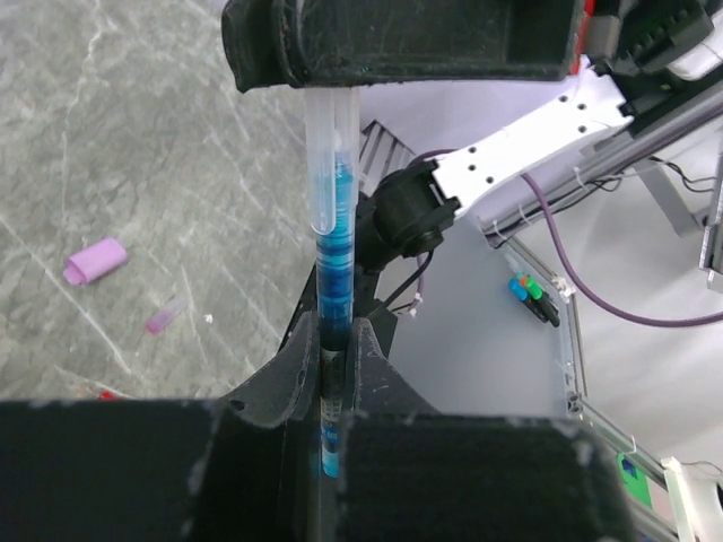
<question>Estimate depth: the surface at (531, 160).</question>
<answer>43.2 cm.</answer>
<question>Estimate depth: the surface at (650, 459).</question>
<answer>79.0 cm.</answer>
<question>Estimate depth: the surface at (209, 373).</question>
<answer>37.6 cm.</answer>
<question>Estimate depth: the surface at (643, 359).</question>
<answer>112.8 cm.</answer>
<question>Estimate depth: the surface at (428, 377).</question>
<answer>54.4 cm.</answer>
